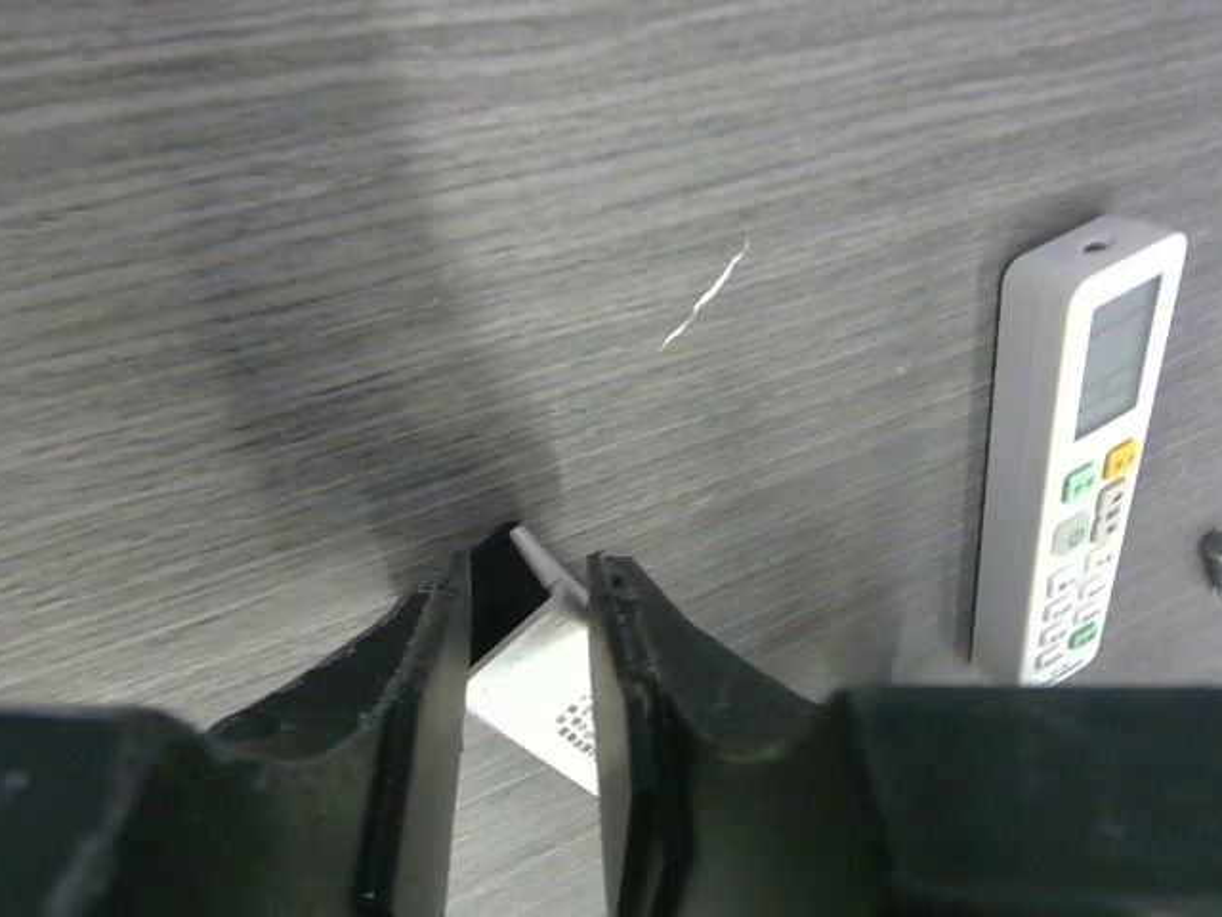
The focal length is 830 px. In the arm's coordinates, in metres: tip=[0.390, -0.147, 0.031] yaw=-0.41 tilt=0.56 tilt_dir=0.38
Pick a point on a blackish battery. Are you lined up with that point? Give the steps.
Blackish battery: at (1221, 549)
Going straight down, the gripper lands at: (502, 514)
Offset right in the image ≈ 0.277 m
Offset up in the image ≈ -0.081 m
Image right, in the arm's axes = (cos(yaw), sin(yaw)) = (cos(-0.41), sin(-0.41)) = (0.917, -0.399)
Image up, in the arm's axes = (-sin(yaw), cos(yaw)) = (0.399, 0.917)
Move = offset right × image right + offset up × image up = 0.277 × (0.917, -0.399) + (-0.081) × (0.399, 0.917) = (0.222, -0.185) m
Target = tip + move = (0.390, -0.147) + (0.222, -0.185) = (0.612, -0.332) m
Length of the move = √(0.222² + (-0.185)²) = 0.289 m
Lined up (within 0.02 m)? 0.289 ≥ 0.02, so no
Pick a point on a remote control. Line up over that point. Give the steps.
Remote control: at (1087, 291)
Going straight down, the gripper lands at: (502, 514)
Offset right in the image ≈ 0.128 m
Offset up in the image ≈ 0.037 m
Image right, in the arm's axes = (cos(yaw), sin(yaw)) = (cos(-0.41), sin(-0.41)) = (0.917, -0.399)
Image up, in the arm's axes = (-sin(yaw), cos(yaw)) = (0.399, 0.917)
Move = offset right × image right + offset up × image up = 0.128 × (0.917, -0.399) + 0.037 × (0.399, 0.917) = (0.132, -0.017) m
Target = tip + move = (0.390, -0.147) + (0.132, -0.017) = (0.522, -0.164) m
Length of the move = √(0.132² + (-0.017)²) = 0.133 m
Lined up before moving (within 0.02 m)? 0.133 ≥ 0.02, so no
